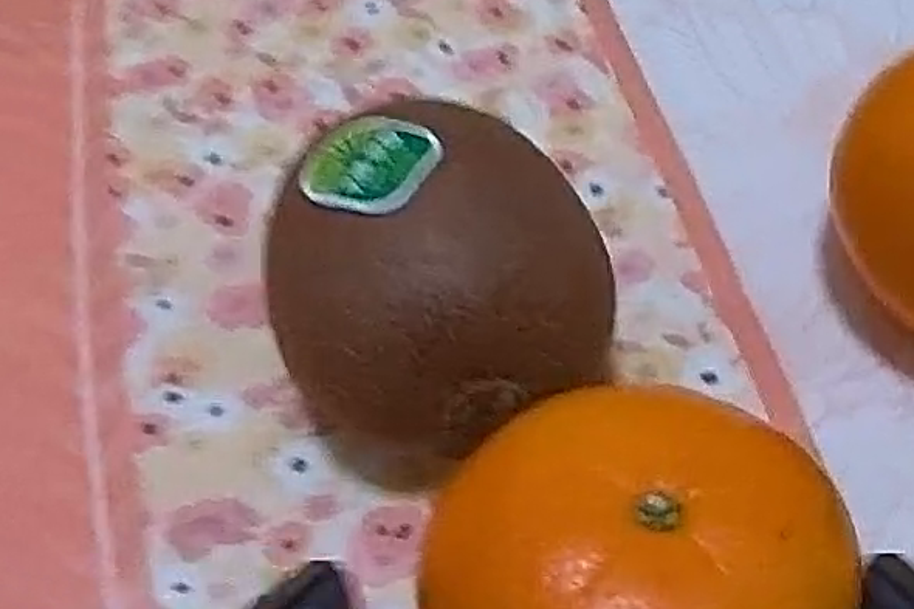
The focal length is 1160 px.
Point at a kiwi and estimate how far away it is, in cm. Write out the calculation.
Pixel: (439, 298)
Opposite edges: (283, 360), (575, 190)
Size in the image = sqrt((575 - 283)**2 + (360 - 190)**2) = 338 px
Real size ~ 5.1 cm
Depth = focal length * real size / size in the image = 1160 * 5.1 / 338 = 17.5 cm
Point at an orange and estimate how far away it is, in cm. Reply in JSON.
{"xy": [640, 600], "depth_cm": 12.9}
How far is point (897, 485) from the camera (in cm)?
18.6
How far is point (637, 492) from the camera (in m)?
0.135
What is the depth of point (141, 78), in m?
0.230
